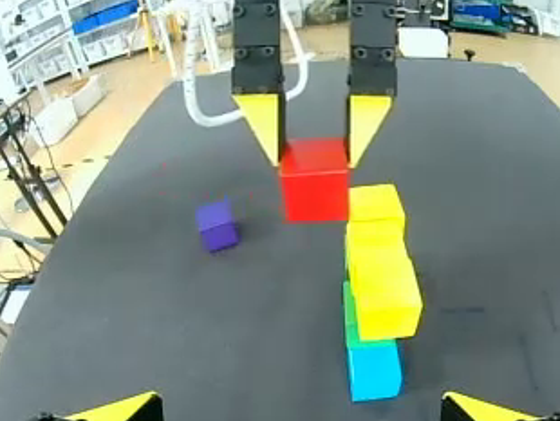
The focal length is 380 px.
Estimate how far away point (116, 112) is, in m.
2.510
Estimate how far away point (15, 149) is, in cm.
110.5
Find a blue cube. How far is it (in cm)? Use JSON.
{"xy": [373, 360], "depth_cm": 22.1}
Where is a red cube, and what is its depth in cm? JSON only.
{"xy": [313, 168], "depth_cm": 16.9}
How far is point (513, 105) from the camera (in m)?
0.481
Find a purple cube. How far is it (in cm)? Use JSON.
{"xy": [217, 224], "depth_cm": 31.9}
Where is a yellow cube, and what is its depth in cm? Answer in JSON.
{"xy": [385, 288], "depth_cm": 18.5}
